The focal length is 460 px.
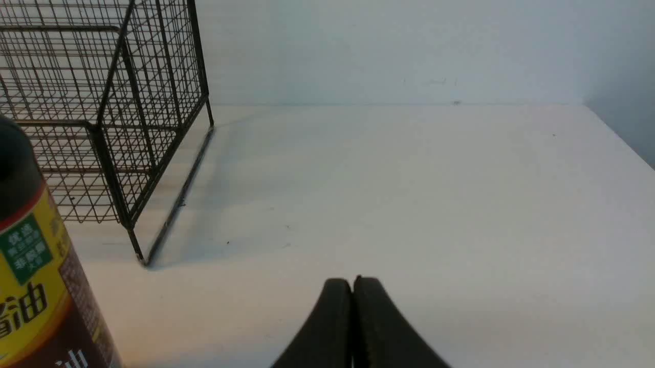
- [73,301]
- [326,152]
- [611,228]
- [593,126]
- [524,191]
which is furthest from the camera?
[593,126]

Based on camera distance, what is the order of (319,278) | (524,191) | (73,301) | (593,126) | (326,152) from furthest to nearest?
(593,126) → (326,152) → (524,191) → (319,278) → (73,301)

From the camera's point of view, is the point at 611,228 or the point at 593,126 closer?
the point at 611,228

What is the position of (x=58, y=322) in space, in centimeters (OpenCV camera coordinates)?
(-10.2, 4.8, 17.1)

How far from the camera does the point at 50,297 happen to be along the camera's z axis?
0.166m

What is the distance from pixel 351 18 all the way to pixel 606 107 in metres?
0.338

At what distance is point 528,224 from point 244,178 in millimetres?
264

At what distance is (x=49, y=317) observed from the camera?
6.55 inches

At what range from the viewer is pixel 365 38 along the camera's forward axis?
541 mm

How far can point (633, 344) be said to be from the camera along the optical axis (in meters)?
0.303

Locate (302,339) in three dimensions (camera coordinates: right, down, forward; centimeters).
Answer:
(-0.6, 2.7, 8.5)

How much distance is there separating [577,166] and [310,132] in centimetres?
28.5

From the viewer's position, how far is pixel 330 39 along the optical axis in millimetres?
542

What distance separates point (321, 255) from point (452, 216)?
0.125 metres

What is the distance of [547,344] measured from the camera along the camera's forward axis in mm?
302

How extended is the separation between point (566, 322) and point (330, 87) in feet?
1.242

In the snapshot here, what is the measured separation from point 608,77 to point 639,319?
350 mm

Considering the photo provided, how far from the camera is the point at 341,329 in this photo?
8.8 cm

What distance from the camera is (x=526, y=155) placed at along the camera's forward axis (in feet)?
1.622

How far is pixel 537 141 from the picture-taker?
51.9cm

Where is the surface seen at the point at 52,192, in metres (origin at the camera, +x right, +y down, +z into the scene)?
(-0.261, 0.000, 0.428)

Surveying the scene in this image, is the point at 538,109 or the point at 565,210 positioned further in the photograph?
the point at 538,109

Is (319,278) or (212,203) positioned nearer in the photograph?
(319,278)
